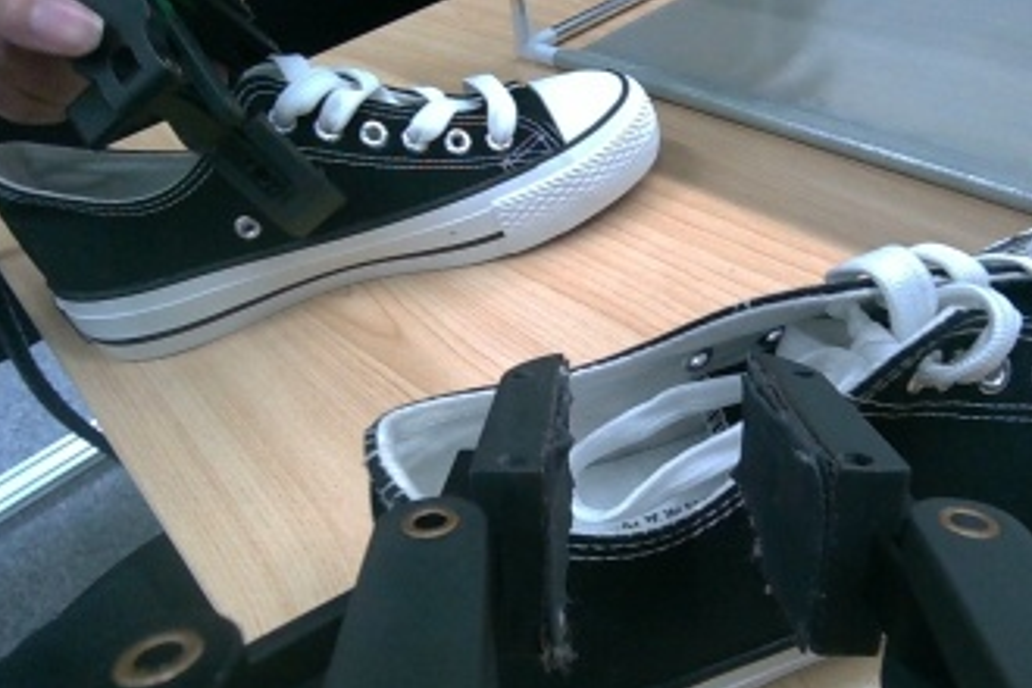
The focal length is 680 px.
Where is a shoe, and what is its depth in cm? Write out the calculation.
Location: (473, 173)
Opposite edges: (36, 260), (636, 84)
Span in pixels = √((636 - 36)² + (260 - 84)²) = 625 px
Actual span ≈ 24.4 cm
Depth = focal length · actual span / span in pixels = 680 · 24.4 / 625 = 26.5 cm
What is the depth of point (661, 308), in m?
0.256
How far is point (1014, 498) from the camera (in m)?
0.144
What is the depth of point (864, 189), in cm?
29.2
